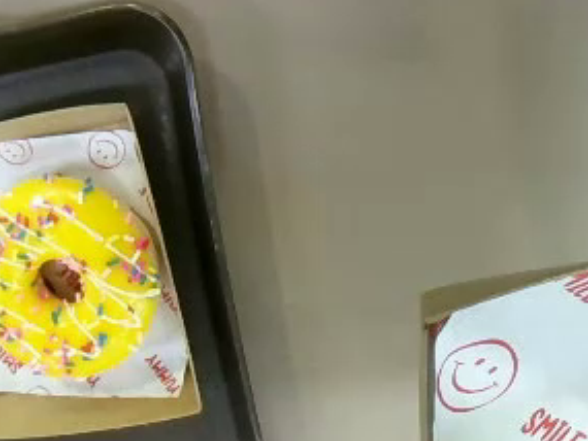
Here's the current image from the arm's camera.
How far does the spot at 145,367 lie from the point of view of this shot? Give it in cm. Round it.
It's roughly 36cm from the lens.
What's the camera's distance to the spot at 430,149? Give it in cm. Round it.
It's about 33cm away.
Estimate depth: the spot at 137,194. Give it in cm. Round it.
Its depth is about 32cm.
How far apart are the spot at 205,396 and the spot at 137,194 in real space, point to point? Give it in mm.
The distance is about 112mm.
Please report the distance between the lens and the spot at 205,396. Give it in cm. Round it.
Its depth is about 37cm.
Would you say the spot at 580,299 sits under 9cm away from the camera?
no
